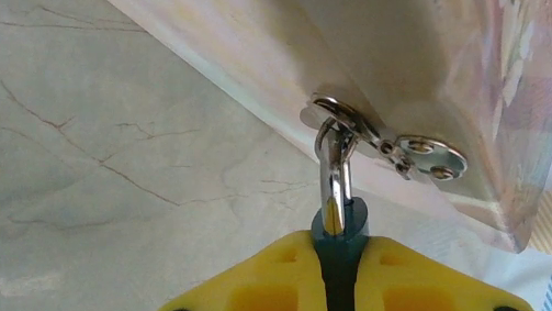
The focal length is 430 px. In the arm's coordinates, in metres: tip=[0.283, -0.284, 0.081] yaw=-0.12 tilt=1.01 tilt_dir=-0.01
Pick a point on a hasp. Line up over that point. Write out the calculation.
Hasp: pixel (415, 154)
Spot straight below the gripper: (159, 181)
Gap right in the picture ≈ 0.007 m
Gap up in the picture ≈ 0.026 m
Picture right, in the arm's axes = (cos(yaw), sin(yaw)) = (cos(-0.12), sin(-0.12)) = (0.993, -0.120)
Picture up, in the arm's axes = (-sin(yaw), cos(yaw)) = (0.120, 0.993)
Move = gap right × picture right + gap up × picture up = 0.007 × (0.993, -0.120) + 0.026 × (0.120, 0.993) = (0.010, 0.025) m
New position = tip + move = (0.283, -0.284) + (0.010, 0.025) = (0.293, -0.259) m
Length of the move = √(0.010² + 0.025²) = 0.027 m
Lined up before moving (within 0.02 m)? 0.027 ≥ 0.02, so no
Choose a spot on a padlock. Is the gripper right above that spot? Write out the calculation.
Padlock: pixel (341, 226)
Spot straight below the gripper: (159, 181)
Gap right in the picture ≈ -0.002 m
Gap up in the picture ≈ 0.012 m, after correcting for the viewing angle (in raw pixels, the point is below the landing spot)
Picture right, in the arm's axes = (cos(yaw), sin(yaw)) = (cos(-0.12), sin(-0.12)) = (0.993, -0.120)
Picture up, in the arm's axes = (-sin(yaw), cos(yaw)) = (0.120, 0.993)
Move = gap right × picture right + gap up × picture up = -0.002 × (0.993, -0.120) + 0.012 × (0.120, 0.993) = (-0.001, 0.012) m
New position = tip + move = (0.283, -0.284) + (-0.001, 0.012) = (0.282, -0.272) m
Length of the move = √((-0.001)² + 0.012²) = 0.012 m
Lined up (within 0.02 m)? 0.012 < 0.02, so yes
